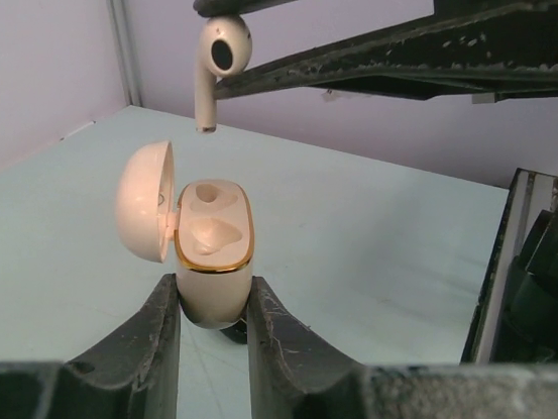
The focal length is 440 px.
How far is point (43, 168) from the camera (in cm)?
71.2
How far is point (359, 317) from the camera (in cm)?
42.6
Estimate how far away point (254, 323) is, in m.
0.12
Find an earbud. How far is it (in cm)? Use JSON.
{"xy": [224, 53], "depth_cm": 10.6}
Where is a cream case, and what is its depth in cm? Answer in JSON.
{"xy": [206, 224], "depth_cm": 12.9}
